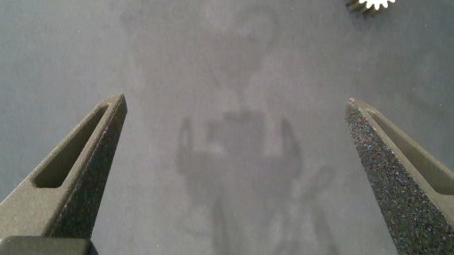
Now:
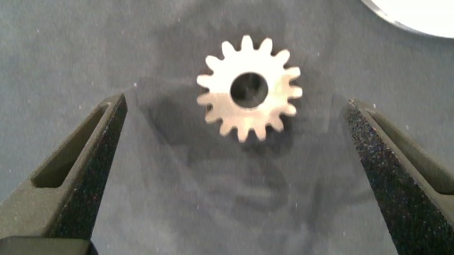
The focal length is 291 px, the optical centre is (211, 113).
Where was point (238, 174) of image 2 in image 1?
[349, 43]
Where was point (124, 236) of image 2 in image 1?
[279, 60]
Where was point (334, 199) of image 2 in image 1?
[395, 72]
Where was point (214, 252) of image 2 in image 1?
[323, 85]
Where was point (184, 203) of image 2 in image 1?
[317, 51]
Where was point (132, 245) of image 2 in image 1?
[281, 67]
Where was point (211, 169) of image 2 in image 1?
[336, 36]
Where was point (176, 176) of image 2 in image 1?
[318, 34]
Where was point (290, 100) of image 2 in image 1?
[385, 12]
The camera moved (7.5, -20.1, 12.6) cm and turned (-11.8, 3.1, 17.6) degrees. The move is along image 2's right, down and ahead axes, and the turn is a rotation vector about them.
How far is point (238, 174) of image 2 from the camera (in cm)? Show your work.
Match in image 1: (349, 43)
Lens distortion: small
Without the rotation = (349, 43) rotated by (11.8, -3.1, -17.6) degrees = (303, -62)
Disparity in y = -62 - 174 = -236 px
Pixels from centre = -62 - 113 = -175 px
Depth = (focal length * move down - pixels from centre * move ahead) / disparity = (291 * (-20.1) - (-175) * 12.6) / (-236) = (-5849.1 - (-2205)) / (-236) = -3644.1 / (-236) = 15.4 cm
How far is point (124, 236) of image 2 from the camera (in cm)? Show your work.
Match in image 1: (279, 60)
Lens distortion: small
Without the rotation = (279, 60) rotated by (11.8, -3.1, -17.6) degrees = (237, -21)
Disparity in y = -21 - 236 = -257 px
Pixels from centre = -21 - 113 = -134 px
Depth = (focal length * move down - pixels from centre * move ahead) / disparity = (291 * (-20.1) - (-134) * 12.6) / (-257) = (-5849.1 - (-1688.4)) / (-257) = -4160.7 / (-257) = 16.2 cm
